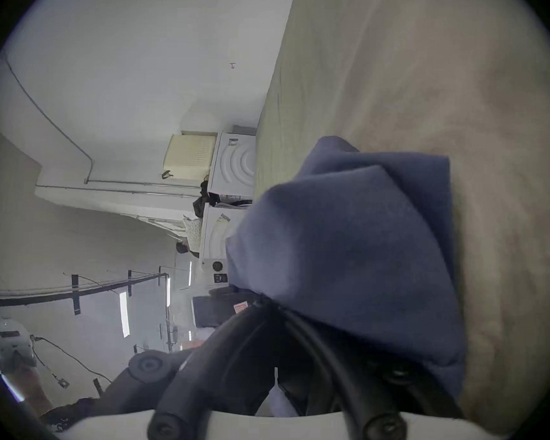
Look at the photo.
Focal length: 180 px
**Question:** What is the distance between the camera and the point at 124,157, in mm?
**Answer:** The depth is 1800 millimetres.

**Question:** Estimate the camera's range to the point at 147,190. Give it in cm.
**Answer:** It's roughly 197.7 centimetres from the lens.

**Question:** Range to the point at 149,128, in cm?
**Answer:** I'd estimate 137.7 centimetres.

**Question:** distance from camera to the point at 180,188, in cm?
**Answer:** Roughly 207.0 centimetres from the viewpoint.

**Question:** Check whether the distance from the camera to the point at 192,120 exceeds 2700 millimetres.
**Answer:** no

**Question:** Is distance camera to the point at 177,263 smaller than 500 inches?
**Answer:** yes

